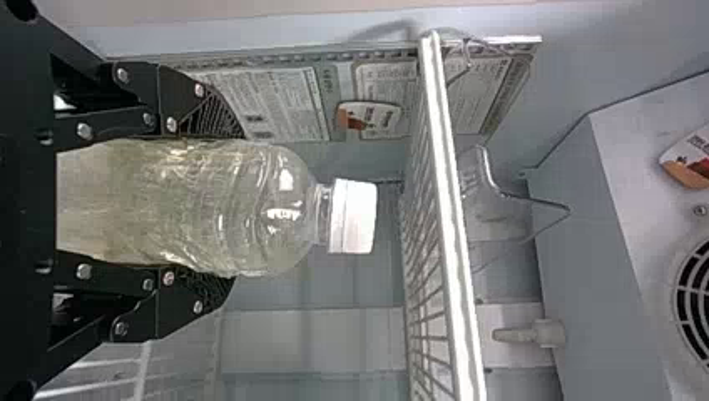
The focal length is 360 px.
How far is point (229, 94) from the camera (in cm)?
36.5
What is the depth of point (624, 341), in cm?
35.2
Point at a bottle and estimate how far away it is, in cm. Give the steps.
Pixel: (218, 206)
Edge pixels: (216, 142), (216, 273)
Size in pixels = 273 - 142 = 131 px
Physical size ≈ 5.0 cm
Distance from the camera = focal length * physical size / size in pixels = 360 * 5.0 / 131 = 13.7 cm
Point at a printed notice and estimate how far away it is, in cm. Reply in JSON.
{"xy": [275, 99], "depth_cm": 37.4}
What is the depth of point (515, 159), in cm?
51.1
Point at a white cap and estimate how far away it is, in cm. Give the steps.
Pixel: (353, 214)
Edge pixels: (350, 253), (355, 181)
Size in pixels = sqrt((355 - 350)^2 + (253 - 181)^2) = 72 px
Physical size ≈ 3.0 cm
Distance from the camera = focal length * physical size / size in pixels = 360 * 3.0 / 72 = 15.0 cm
